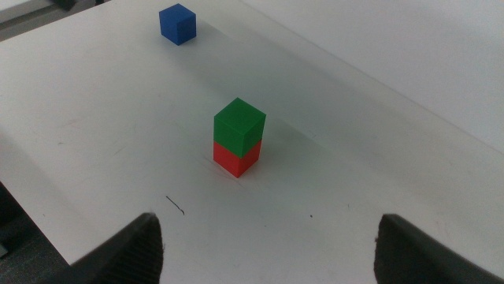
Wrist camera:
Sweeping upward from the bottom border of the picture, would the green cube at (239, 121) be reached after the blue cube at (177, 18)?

No.

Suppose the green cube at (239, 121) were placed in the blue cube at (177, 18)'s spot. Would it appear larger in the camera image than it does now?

No.

